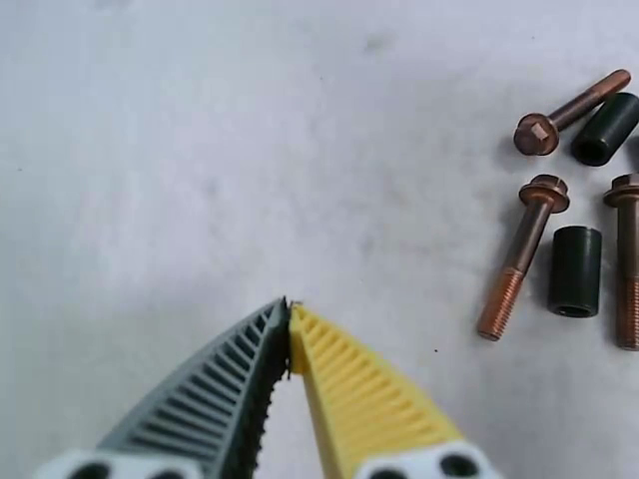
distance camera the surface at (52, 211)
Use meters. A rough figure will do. Approximately 0.20 m
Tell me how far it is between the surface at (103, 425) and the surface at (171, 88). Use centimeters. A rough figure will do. Approximately 16 cm
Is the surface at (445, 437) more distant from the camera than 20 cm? No
